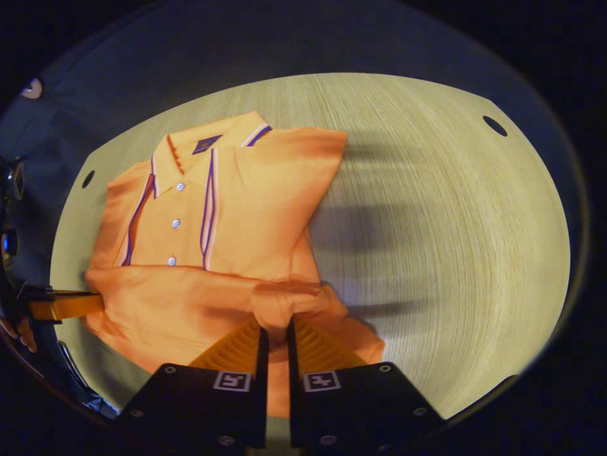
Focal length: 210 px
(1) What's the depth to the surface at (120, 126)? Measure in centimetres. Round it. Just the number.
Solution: 29
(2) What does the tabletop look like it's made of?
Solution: It looks like light wood or a wood-grain laminate.
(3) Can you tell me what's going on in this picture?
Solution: An orange polo shirt lies partly folded on a light wood-grain table, with the dark and orange jaws of a gripper reaching over it.
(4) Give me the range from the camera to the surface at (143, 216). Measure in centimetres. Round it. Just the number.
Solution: 18
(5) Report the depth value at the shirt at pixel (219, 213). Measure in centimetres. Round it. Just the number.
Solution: 16
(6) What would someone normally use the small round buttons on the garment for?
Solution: Fastening the front opening
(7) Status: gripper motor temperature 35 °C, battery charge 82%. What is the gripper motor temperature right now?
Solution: 35 °C
